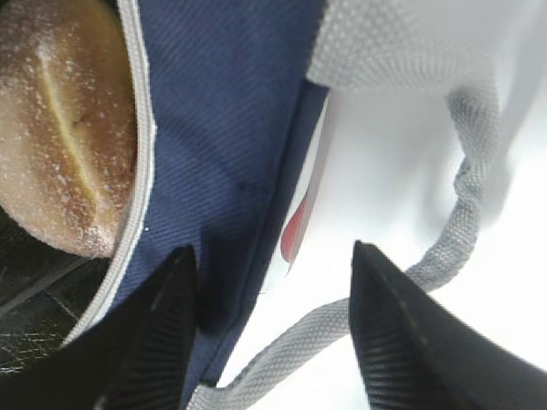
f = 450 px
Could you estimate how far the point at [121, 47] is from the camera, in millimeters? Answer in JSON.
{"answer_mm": 158}
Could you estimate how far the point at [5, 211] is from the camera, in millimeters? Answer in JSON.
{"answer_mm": 174}
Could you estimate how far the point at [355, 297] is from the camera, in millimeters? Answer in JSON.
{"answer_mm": 111}
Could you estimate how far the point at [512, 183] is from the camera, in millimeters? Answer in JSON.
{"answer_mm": 202}
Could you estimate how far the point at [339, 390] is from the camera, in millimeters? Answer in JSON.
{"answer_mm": 294}
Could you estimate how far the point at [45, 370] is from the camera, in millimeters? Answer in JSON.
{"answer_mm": 69}
